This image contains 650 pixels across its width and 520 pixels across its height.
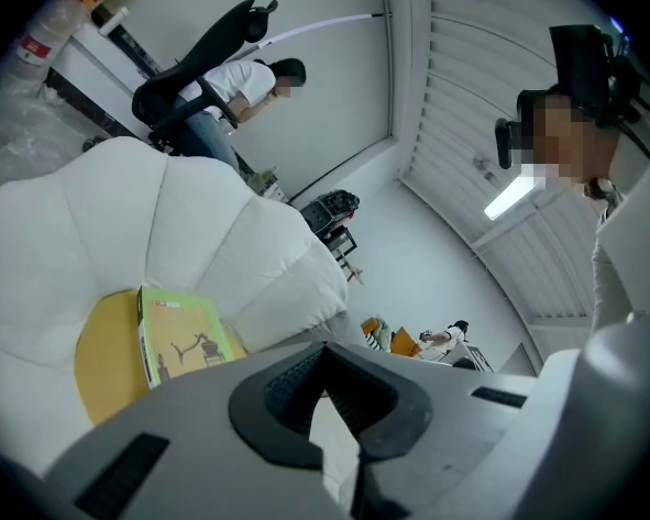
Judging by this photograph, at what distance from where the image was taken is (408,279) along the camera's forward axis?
2354 millimetres

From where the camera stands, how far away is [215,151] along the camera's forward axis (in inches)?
22.99

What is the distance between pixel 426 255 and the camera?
7.831 feet

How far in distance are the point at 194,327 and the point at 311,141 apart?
1919 mm

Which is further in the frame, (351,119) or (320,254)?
(351,119)

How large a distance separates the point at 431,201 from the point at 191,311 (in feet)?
10.711

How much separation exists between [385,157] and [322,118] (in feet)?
3.842

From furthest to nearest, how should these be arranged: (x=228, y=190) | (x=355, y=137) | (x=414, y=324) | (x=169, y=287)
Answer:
(x=414, y=324) → (x=355, y=137) → (x=228, y=190) → (x=169, y=287)

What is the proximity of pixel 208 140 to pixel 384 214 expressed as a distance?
263.7cm

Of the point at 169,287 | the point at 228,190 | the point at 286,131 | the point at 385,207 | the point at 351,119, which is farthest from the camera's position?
the point at 385,207

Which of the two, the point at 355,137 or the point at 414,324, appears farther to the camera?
the point at 414,324

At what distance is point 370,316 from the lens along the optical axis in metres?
2.332

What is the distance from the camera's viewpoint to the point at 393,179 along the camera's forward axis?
2.761 meters

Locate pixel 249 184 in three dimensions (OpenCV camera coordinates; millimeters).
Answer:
(-685, -693, 1352)

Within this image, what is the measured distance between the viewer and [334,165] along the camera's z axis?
203.7 centimetres

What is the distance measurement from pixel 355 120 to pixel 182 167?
6.857 ft

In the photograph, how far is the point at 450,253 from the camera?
2314 millimetres

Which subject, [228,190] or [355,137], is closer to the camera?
[228,190]

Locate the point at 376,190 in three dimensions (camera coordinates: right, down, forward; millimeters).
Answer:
(921, -1240, 2771)

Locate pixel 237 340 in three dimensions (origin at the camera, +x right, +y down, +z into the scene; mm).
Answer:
(-210, 192, 344)

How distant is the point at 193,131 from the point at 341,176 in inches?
72.17

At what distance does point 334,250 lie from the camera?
2365 mm

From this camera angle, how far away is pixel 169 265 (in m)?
0.253
